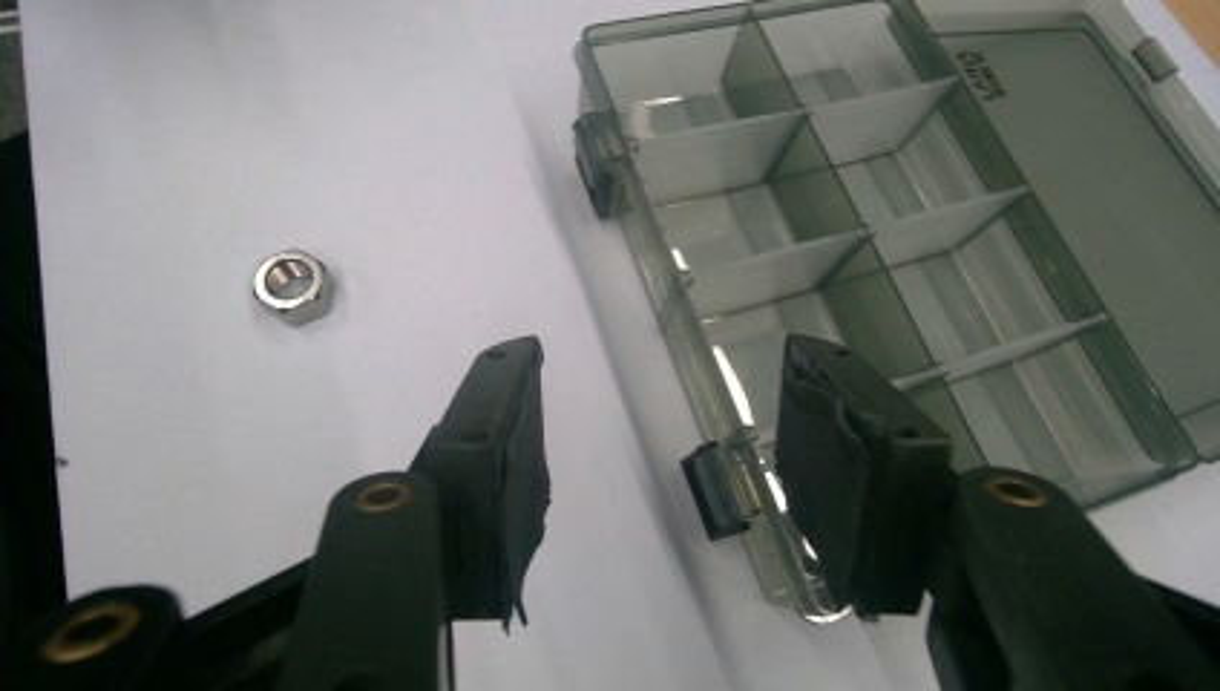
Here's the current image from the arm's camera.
1. the nut at pixel x=294, y=286 broader than 4.4 cm
no
2. Tell me how far into the scene the nut at pixel x=294, y=286 sits, measured from the camera.
about 20.8 cm
